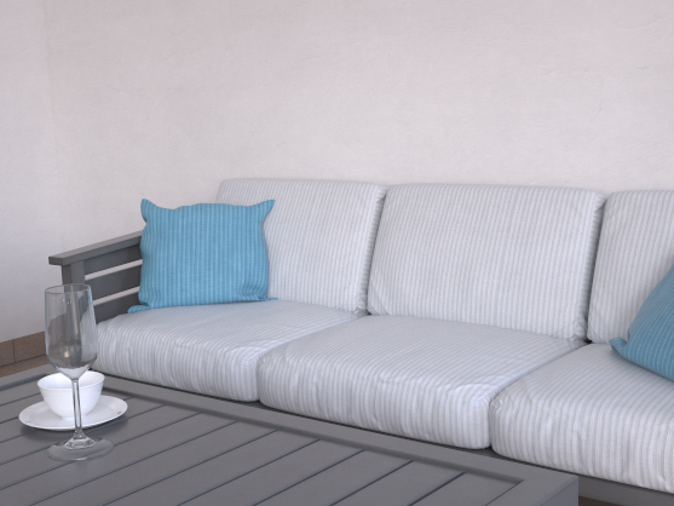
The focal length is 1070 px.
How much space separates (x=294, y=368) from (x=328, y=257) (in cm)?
61

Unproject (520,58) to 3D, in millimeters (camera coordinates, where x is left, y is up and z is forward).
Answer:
(-517, 548, 3073)

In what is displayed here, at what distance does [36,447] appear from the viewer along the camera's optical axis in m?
1.85

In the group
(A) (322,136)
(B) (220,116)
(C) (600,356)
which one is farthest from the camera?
(B) (220,116)

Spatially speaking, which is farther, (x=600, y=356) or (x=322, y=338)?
(x=322, y=338)

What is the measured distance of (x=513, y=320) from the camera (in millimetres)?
2847

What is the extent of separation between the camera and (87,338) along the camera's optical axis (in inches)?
69.7

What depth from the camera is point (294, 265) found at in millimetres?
3282

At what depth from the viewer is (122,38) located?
402 cm

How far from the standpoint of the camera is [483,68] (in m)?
3.15

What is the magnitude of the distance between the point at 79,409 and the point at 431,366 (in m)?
0.98

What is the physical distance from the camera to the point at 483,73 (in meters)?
3.15

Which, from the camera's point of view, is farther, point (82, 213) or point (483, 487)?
point (82, 213)

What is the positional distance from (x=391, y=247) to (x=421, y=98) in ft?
1.63

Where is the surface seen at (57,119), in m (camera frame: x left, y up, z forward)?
(1.14, 0.55, 4.32)

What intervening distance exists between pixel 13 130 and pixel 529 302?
7.61 feet

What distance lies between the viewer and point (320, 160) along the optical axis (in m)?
3.55

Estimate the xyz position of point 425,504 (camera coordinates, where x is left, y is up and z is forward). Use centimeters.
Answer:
(-13, -36, 156)

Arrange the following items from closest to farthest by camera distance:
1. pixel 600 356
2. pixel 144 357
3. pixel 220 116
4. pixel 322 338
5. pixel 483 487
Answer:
pixel 483 487, pixel 600 356, pixel 322 338, pixel 144 357, pixel 220 116

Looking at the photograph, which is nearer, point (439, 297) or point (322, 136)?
point (439, 297)

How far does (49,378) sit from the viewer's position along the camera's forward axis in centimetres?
202

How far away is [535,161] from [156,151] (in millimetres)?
1541

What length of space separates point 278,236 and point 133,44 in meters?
1.13
